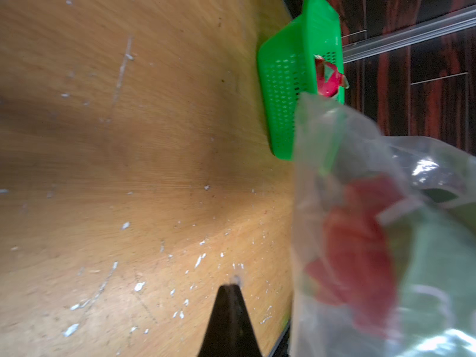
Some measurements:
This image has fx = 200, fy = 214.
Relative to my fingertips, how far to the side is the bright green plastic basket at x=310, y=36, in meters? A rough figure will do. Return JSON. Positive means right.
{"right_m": 0.11}
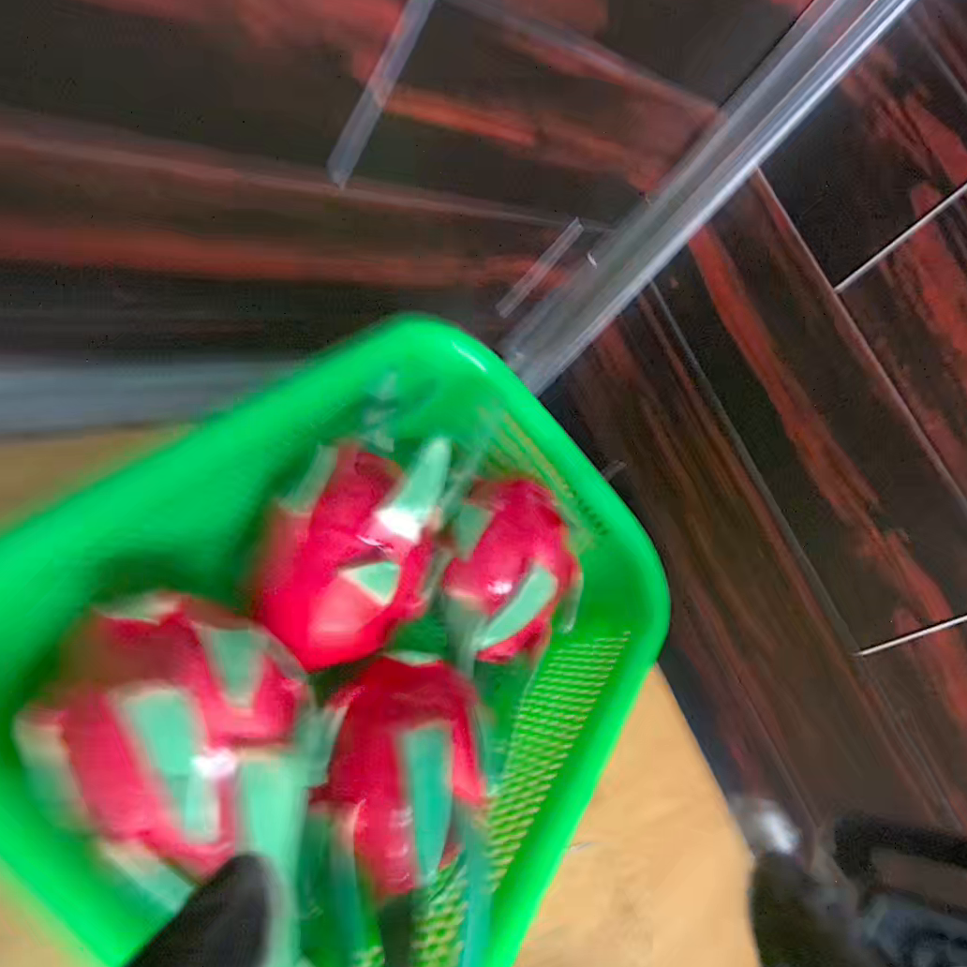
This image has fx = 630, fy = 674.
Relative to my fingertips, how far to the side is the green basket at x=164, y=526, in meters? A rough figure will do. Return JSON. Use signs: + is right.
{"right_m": -0.14}
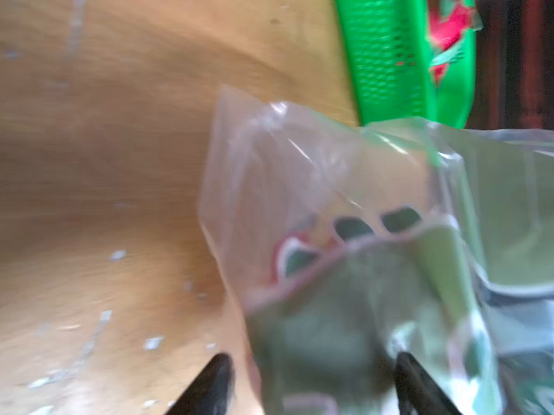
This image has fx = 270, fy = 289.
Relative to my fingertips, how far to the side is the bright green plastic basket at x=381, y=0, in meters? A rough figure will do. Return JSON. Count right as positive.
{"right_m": 0.07}
